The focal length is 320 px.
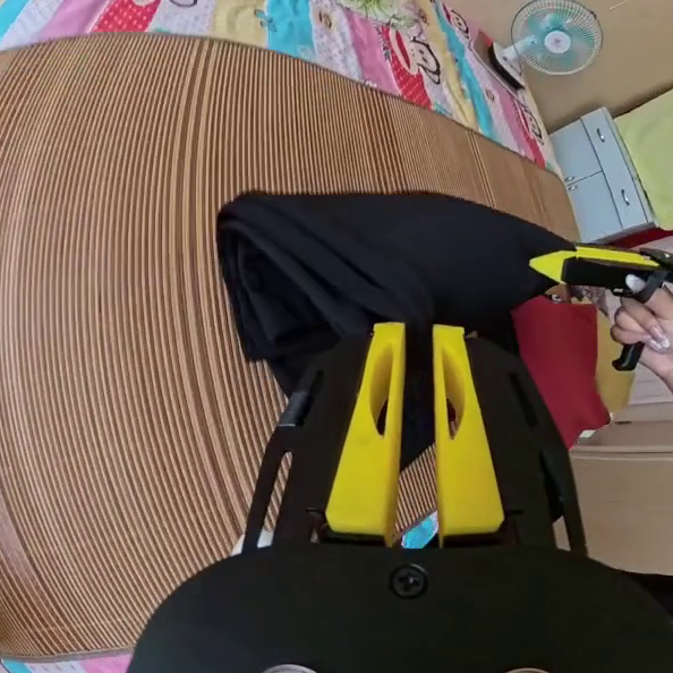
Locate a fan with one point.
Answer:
(555,35)

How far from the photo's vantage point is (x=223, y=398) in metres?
0.288

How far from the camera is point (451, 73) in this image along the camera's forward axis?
62.4cm

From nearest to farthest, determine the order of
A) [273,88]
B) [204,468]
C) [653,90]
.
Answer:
[204,468] → [273,88] → [653,90]

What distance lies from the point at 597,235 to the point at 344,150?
5.744 ft

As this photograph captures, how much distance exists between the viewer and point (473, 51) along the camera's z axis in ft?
2.395

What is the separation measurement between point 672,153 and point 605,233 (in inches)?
26.61

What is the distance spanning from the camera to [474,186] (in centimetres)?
56.1

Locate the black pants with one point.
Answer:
(374,260)

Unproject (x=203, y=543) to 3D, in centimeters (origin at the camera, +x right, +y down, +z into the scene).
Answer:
(-13.2, 18.2, 25.0)

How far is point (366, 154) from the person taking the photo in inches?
17.04

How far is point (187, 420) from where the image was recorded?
0.271 meters

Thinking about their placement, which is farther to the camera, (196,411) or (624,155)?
(624,155)

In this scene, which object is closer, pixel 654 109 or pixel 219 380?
pixel 219 380

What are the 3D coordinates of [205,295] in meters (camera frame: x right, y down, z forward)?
(-0.126, -0.038, 0.298)

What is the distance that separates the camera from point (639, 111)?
0.963m

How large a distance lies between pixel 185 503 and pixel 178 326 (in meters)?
0.154

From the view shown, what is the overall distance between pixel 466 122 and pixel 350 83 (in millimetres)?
329

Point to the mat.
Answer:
(79, 255)

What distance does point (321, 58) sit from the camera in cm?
42.3
